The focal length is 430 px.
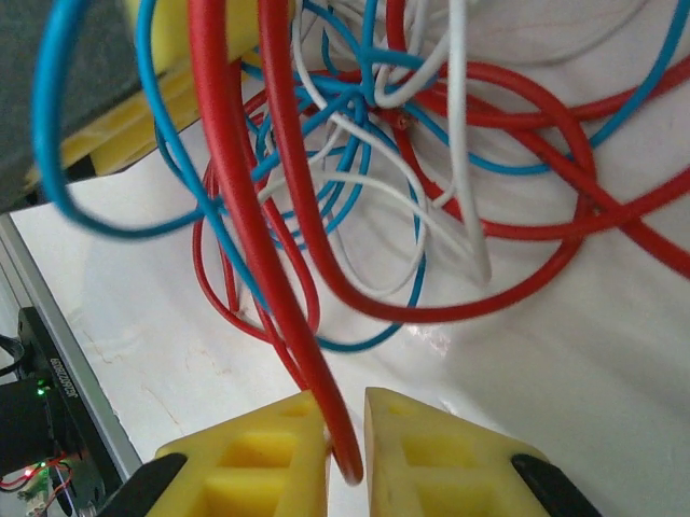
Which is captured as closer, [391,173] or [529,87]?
[529,87]

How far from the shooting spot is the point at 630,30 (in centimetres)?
7.4

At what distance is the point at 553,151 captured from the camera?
81 millimetres

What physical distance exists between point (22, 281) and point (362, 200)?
1.259 feet

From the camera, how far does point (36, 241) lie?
0.342m

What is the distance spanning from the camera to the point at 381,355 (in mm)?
117

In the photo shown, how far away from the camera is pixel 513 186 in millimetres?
89

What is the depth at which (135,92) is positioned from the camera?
0.218ft

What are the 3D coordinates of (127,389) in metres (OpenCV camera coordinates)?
(-0.123, 0.075, 0.241)

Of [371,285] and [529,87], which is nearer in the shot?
[529,87]

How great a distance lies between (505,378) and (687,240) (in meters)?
0.044

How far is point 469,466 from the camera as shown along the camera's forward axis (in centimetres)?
6.8

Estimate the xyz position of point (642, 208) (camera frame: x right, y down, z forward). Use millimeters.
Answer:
(51, -8, 71)

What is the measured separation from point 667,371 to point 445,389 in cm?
4.6

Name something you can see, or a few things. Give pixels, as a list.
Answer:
- red cable (243,194)

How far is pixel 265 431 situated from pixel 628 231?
7.2 centimetres

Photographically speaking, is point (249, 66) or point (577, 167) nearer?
point (577, 167)

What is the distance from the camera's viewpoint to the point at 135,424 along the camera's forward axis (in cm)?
23.9
